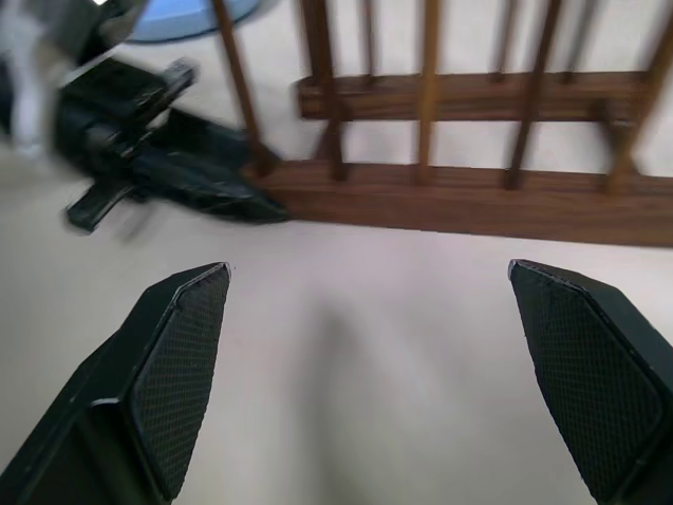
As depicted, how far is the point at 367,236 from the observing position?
0.621 feet

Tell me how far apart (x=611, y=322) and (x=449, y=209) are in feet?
0.38

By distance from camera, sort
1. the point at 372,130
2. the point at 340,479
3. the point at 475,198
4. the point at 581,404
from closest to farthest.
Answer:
the point at 581,404 < the point at 340,479 < the point at 475,198 < the point at 372,130

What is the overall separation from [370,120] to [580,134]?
0.382ft

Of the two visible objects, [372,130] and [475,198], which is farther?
[372,130]

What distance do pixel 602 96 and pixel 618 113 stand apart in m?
0.01

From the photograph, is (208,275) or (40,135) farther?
(40,135)

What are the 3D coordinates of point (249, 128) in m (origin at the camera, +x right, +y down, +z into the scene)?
(-0.038, -0.054, 0.182)

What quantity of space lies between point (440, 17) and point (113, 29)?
0.388 ft

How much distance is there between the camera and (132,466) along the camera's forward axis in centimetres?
6.1

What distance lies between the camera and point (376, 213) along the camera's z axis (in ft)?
0.62

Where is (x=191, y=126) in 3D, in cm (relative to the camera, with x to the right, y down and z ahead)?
(-7.3, -6.3, 20.7)

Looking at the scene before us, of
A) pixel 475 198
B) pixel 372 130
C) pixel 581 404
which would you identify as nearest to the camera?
pixel 581 404

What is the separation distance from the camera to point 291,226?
0.647 ft

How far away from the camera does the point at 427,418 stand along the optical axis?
0.13 metres

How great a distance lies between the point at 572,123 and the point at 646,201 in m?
0.09

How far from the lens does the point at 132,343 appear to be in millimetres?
63

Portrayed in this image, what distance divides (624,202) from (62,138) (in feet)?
0.75

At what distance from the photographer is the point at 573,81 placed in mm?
231

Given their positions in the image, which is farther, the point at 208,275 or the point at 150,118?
the point at 150,118

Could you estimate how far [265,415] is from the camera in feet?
0.45

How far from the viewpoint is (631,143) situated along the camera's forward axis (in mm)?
150

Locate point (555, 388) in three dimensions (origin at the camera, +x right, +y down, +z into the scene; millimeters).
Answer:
(43, 27, 82)
